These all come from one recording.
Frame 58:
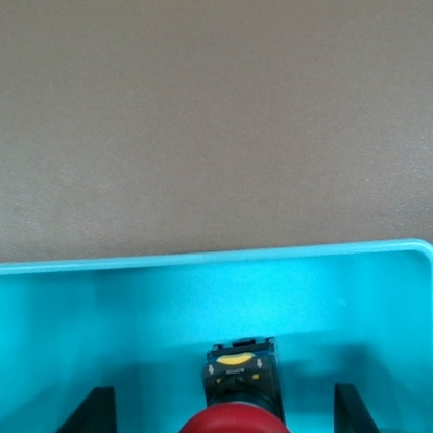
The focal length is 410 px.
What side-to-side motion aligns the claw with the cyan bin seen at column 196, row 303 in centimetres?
1.5 centimeters to the left.
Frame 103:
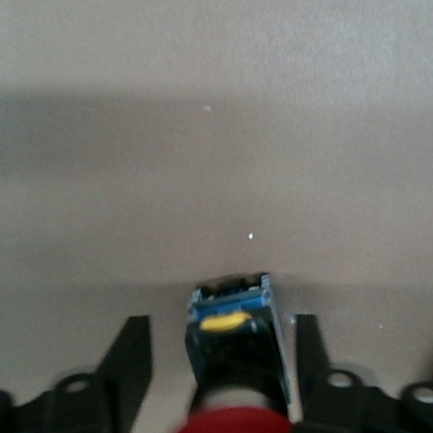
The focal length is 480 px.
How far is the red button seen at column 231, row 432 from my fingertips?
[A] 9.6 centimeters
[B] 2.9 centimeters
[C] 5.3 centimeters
C
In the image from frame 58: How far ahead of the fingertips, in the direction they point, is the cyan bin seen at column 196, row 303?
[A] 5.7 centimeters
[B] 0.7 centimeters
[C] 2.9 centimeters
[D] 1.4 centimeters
C
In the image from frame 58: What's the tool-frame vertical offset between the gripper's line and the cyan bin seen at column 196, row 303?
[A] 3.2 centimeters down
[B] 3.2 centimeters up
B
